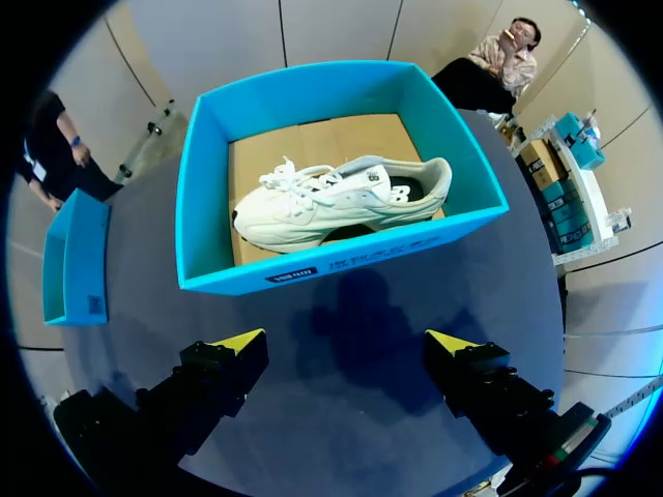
How far away from the viewer does the white shoe at (332, 198) sit?
=> About 22.6 cm.
Which is nearer in depth, the surface at (435, 127) or the surface at (256, 78)?
=> The surface at (256, 78).
depth of the surface at (263, 302)
=> About 30.1 cm.
Give me the depth of the surface at (253, 215).
=> About 25.6 cm.
In this picture, how far from the camera is the surface at (390, 98)?
=> About 34.4 cm.
Distance of the surface at (357, 312) from the lens?
=> About 30.9 cm.
